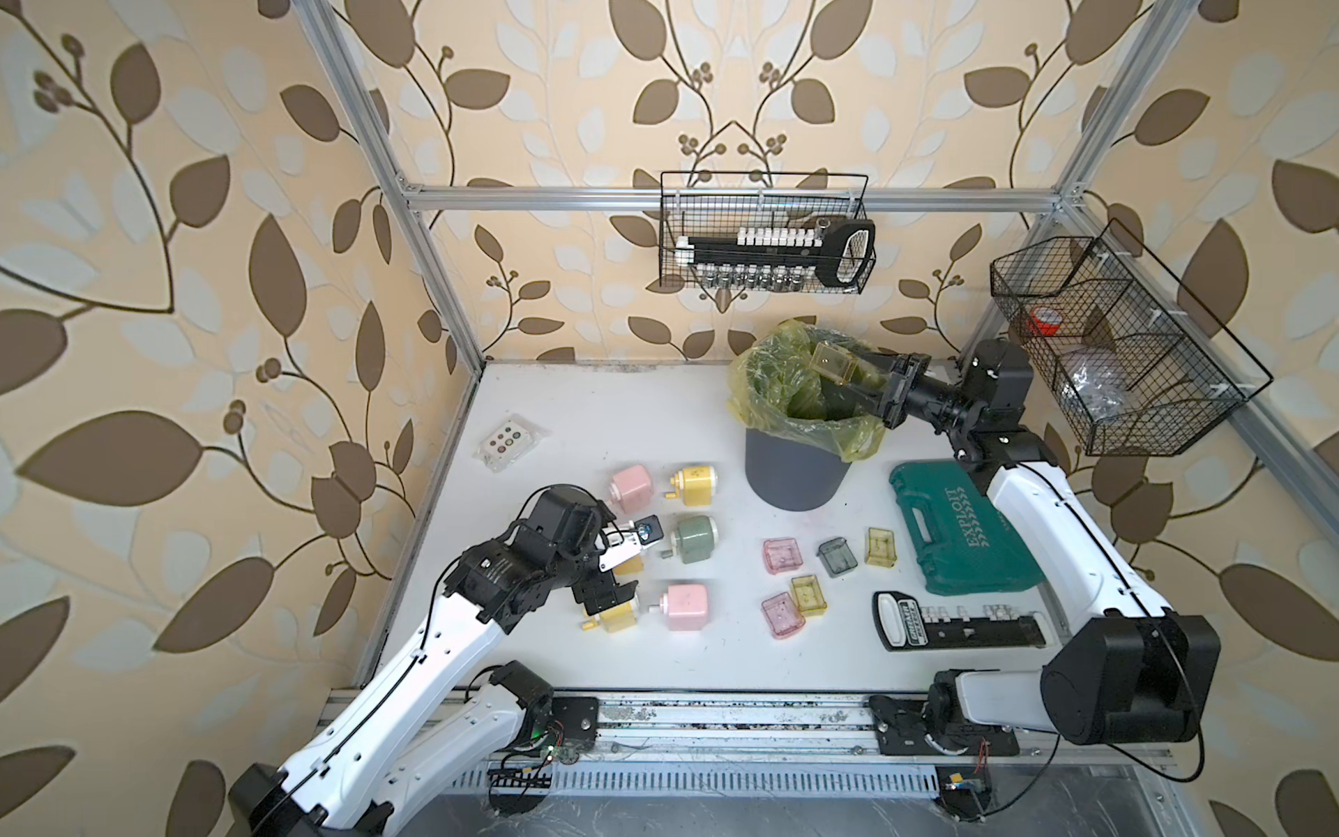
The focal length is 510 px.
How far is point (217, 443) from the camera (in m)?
0.601
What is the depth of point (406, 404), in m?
0.989
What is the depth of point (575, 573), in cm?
61.2
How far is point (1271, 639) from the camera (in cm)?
61.0
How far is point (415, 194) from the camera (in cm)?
91.6
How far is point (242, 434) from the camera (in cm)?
63.0
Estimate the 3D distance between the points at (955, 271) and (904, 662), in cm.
76.3
